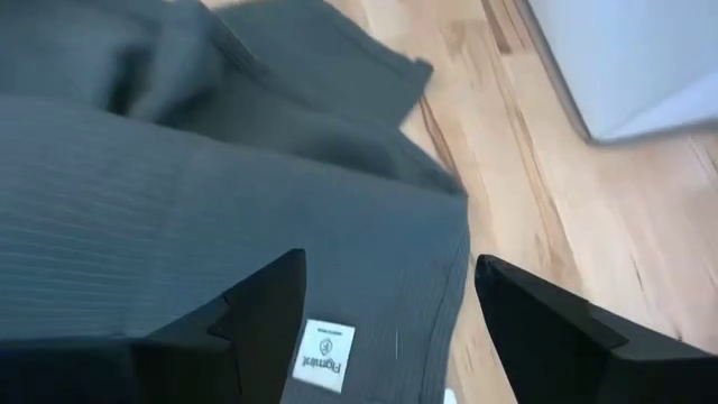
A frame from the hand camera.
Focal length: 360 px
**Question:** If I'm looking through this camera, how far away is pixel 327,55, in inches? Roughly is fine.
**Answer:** About 9 in.

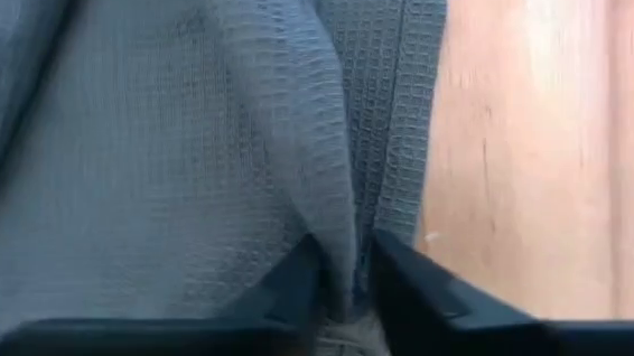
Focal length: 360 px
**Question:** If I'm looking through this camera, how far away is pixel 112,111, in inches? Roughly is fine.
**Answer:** About 5 in.

